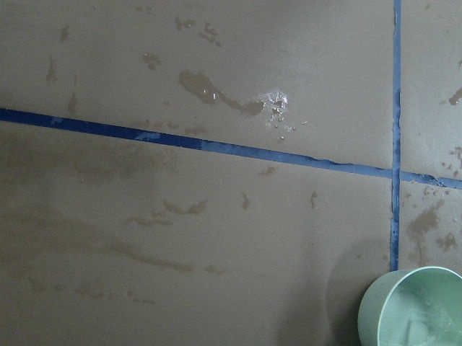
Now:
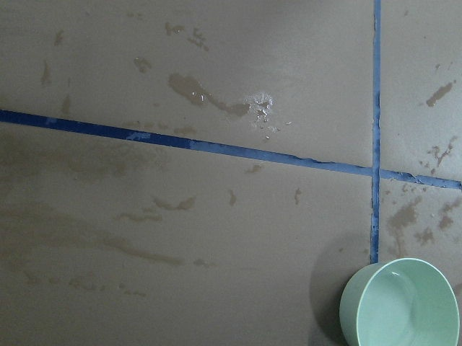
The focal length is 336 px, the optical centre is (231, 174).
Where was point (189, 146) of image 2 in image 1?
[200, 147]
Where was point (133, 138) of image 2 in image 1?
[142, 139]
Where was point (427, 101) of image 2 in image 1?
[450, 100]
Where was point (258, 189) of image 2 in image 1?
[272, 192]
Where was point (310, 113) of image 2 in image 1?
[327, 112]
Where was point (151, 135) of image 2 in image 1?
[160, 135]
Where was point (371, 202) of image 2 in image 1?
[391, 205]
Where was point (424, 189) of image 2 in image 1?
[446, 192]
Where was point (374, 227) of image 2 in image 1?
[394, 232]
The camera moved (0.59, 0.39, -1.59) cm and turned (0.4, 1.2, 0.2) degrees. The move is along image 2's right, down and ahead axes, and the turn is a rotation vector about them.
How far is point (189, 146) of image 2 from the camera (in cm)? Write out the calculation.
Match in image 1: (200, 147)
Lens distortion: small
Without the rotation = (200, 147) rotated by (-0.4, -1.2, -0.2) degrees = (193, 149)
Shift in x = 193 - 189 = 4 px, too small to triangulate
Estimated depth ≈ 32.1 cm
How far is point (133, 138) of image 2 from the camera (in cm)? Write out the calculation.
Match in image 1: (142, 139)
Lens distortion: small
Without the rotation = (142, 139) rotated by (-0.4, -1.2, -0.2) degrees = (134, 141)
Shift in y = 141 - 138 = 3 px, too small to triangulate
Estimated depth ≈ 30.7 cm
